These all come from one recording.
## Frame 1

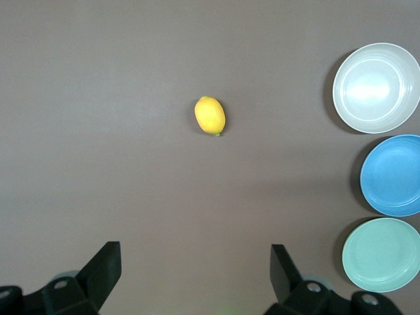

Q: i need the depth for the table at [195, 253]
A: 660 millimeters
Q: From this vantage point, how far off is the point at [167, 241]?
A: 658 millimeters
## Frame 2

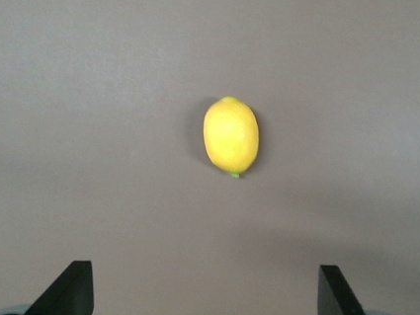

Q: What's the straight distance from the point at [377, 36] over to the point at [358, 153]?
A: 147 millimeters
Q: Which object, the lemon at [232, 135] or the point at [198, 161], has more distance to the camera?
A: the point at [198, 161]
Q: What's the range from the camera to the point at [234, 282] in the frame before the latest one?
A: 670 millimeters
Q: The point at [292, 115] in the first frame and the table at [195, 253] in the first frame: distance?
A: 423 millimeters
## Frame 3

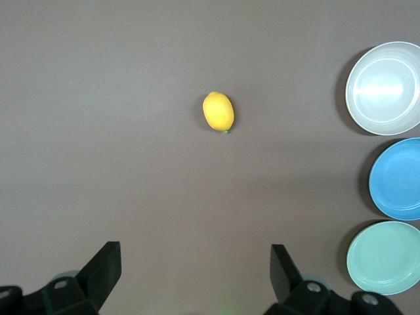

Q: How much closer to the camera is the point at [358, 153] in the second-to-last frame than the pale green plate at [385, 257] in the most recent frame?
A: 170 millimeters
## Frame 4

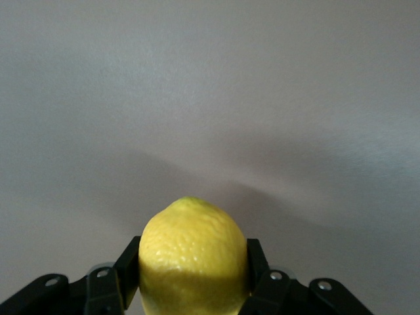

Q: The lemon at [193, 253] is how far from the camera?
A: 119 millimeters
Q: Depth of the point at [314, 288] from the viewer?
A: 103 millimeters
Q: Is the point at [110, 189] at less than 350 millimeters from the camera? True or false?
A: true
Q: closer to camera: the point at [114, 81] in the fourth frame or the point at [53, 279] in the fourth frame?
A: the point at [53, 279] in the fourth frame
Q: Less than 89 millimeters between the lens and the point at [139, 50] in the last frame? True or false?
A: false
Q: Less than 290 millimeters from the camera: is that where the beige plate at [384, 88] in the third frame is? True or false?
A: false
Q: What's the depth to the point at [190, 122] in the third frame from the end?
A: 474 millimeters
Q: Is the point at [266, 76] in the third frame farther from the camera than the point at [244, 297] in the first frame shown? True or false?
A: false
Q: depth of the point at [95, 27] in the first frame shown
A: 583 millimeters
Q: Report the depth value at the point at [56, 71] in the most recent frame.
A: 231 millimeters
